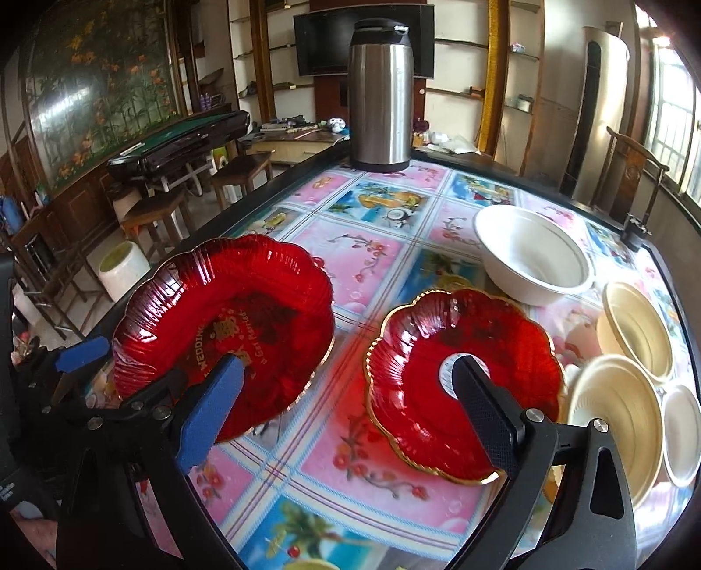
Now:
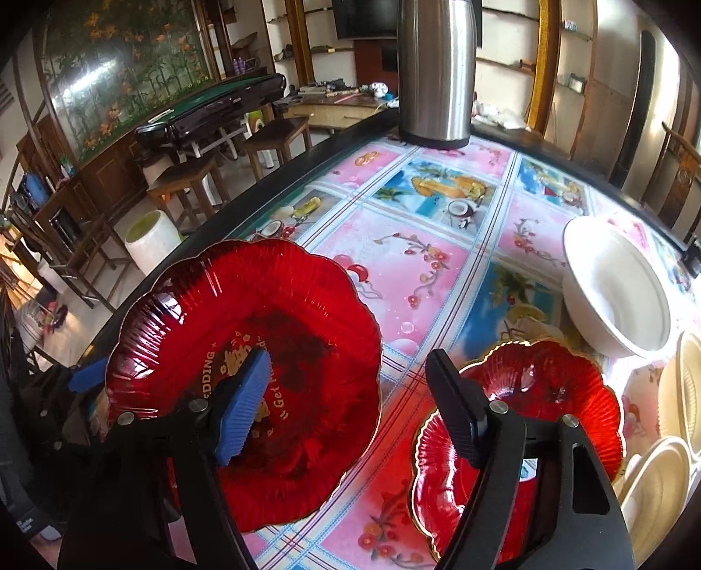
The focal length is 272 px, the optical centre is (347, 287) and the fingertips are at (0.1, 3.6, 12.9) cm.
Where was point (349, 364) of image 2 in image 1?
[313, 321]
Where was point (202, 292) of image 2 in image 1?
[196, 278]
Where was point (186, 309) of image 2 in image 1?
[184, 289]
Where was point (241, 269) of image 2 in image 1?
[225, 263]
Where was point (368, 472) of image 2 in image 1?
[334, 398]
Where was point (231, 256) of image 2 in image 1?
[218, 252]
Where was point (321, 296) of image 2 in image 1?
[290, 276]
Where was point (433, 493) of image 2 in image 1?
[385, 398]
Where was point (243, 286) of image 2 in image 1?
[227, 275]
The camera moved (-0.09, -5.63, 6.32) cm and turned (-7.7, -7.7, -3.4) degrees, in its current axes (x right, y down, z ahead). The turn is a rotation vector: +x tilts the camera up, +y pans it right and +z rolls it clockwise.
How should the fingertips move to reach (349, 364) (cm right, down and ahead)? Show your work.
Same point in image 1: (313, 321)
Lens distortion: small
Without the rotation = (313, 321) rotated by (7.7, 7.7, 3.4) degrees = (349, 283)
Parallax in y = 283 − 364 = -81 px
Pixels from centre = 283 − 287 = -4 px
Depth = (focal length × move down − pixels from centre × move ahead) ÷ parallax = (272 × (-5.63) − (-4) × 6.32) ÷ (-81) = (-1531.36 − (-25.28)) ÷ (-81) = -1506.08 ÷ (-81) = 18.6 cm
Right of the camera ≈ 0.1 cm
Down from the camera ≈ 5.4 cm
From the fingertips = (right, down, depth) − fingertips = (0.1, 5.4, 18.6) − (0.1, 3.6, 12.9) = (0.0, 1.8, 5.7) cm
Would the fingertips close on that exact spot? no
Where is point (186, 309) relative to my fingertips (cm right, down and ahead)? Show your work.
Same point in image 1: (184, 289)
Lens distortion: significant, but it mostly cancels in the depth
Without the rotation = (184, 289) rotated by (7.7, 7.7, 3.4) degrees = (230, 245)
Parallax in y = 245 − 309 = -64 px
Pixels from centre = 245 − 287 = -42 px
Depth = (focal length × move down − pixels from centre × move ahead) ÷ parallax = (272 × (-5.63) − (-42) × 6.32) ÷ (-64) = (-1531.36 − (-265.44)) ÷ (-64) = -1265.92 ÷ (-64) = 19.8 cm
Right of the camera ≈ -13.5 cm
Down from the camera ≈ 1.8 cm
From the fingertips = (right, down, depth) − fingertips = (-13.5, 1.8, 19.8) − (0.1, 3.6, 12.9) = (-13.6, -1.8, 6.9) cm
Would the fingertips close on that exact spot? no
